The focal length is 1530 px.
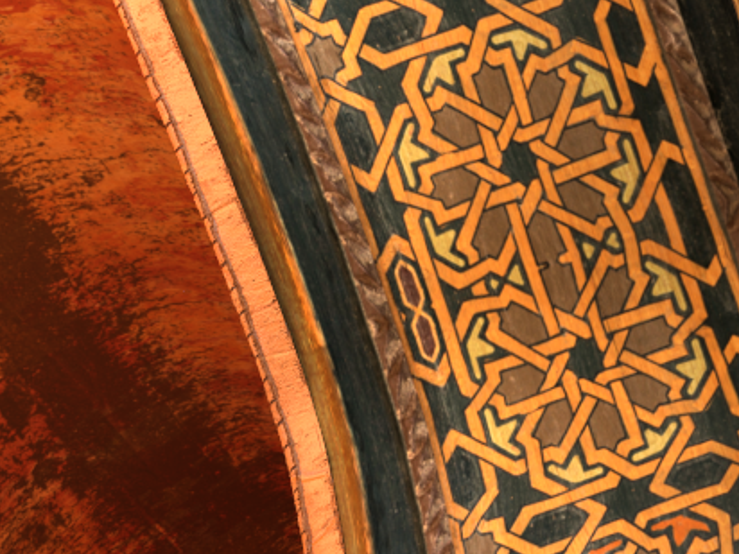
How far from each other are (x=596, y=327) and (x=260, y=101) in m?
0.85

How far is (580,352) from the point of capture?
318cm

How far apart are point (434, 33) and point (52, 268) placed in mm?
2675

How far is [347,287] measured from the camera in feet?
10.9

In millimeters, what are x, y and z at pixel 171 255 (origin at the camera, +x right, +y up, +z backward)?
(-655, 73, -5613)

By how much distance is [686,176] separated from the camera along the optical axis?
319 cm

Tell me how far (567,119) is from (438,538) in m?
0.91

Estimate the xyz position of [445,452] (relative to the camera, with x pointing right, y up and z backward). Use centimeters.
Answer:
(16, -36, -318)

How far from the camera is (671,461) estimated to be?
297cm

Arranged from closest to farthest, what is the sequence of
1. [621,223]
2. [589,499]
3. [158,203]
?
[589,499], [621,223], [158,203]

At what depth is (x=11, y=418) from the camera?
5864mm

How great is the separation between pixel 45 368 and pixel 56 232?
0.58 meters

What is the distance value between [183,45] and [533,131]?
0.73m

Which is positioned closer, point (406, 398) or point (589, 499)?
point (589, 499)

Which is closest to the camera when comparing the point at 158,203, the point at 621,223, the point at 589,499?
the point at 589,499

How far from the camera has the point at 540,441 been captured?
10.2 ft

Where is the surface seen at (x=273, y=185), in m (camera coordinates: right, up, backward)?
(-0.19, 0.19, -3.35)

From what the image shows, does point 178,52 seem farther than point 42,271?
No

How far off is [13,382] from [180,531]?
1.13 meters

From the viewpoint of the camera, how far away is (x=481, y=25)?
10.6 feet

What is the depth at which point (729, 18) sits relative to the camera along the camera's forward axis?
3.16 meters

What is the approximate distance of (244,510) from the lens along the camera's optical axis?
6.68 metres

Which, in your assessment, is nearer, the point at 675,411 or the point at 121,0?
the point at 675,411
